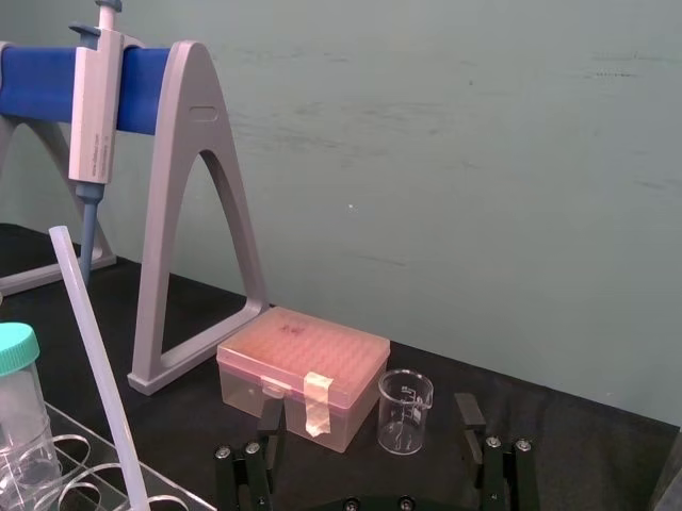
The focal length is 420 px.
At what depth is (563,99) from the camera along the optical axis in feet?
1.788

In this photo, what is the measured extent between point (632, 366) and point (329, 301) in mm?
503

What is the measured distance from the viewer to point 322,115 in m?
0.705

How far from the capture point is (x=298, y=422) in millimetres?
307

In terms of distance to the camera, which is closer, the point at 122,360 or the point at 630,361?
the point at 122,360

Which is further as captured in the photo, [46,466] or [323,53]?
[323,53]

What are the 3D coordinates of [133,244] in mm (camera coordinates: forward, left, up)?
(1034, 524, 45)

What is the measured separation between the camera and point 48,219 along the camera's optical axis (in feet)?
3.939

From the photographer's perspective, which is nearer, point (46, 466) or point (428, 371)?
point (46, 466)

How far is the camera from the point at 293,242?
2.672ft

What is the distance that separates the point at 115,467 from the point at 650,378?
676mm

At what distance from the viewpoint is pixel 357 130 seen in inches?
26.98

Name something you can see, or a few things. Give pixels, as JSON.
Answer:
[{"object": "small beaker", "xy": [405, 409]}]

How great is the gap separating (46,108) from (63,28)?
0.704m

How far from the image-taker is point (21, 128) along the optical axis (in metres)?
1.116

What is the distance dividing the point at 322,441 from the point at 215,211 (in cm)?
66.7

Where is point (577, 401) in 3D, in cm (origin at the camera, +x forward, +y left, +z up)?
(36.0, -20.0, -12.1)

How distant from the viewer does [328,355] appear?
0.328 metres
